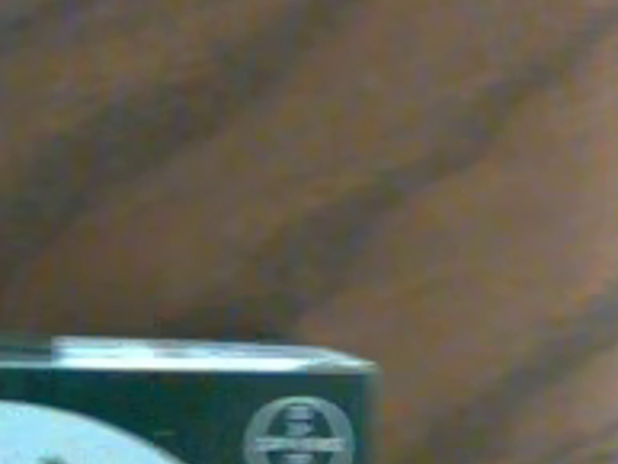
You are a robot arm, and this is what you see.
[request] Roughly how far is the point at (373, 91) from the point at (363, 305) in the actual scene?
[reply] My estimate is 22 mm.
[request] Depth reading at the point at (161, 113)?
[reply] Somewhere near 108 mm.
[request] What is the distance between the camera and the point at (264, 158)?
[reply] Estimated at 111 mm.
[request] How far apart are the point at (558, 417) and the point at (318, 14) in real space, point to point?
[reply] roughly 49 mm
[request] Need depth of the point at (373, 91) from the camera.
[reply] It's roughly 114 mm from the lens.
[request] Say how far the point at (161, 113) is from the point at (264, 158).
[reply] I get 12 mm.
